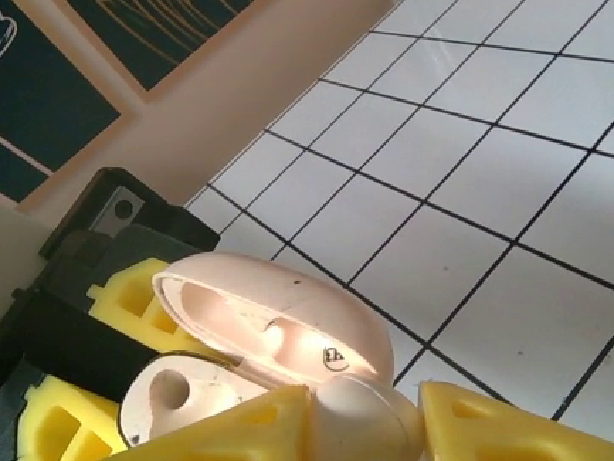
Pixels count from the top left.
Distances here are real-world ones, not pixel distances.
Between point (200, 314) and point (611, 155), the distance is 39.1 cm.
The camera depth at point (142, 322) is 13.4 cm.
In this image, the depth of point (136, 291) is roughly 13.9 cm.
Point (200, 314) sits 11.5 cm from the camera.
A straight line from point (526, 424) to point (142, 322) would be 9.1 cm long.
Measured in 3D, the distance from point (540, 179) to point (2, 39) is 56.9 cm.
